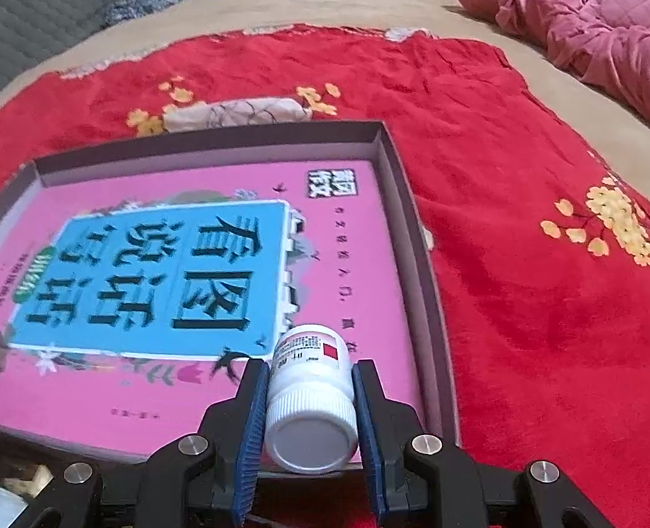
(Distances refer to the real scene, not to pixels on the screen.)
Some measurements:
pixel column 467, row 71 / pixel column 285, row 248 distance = 37.0 centimeters
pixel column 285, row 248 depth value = 21.0 centimeters
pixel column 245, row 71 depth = 41.0 centimeters
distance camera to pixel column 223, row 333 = 17.1 centimeters
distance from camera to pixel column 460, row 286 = 19.4 centimeters
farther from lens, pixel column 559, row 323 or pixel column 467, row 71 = Pixel column 467, row 71
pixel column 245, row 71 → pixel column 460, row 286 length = 36.0 centimeters
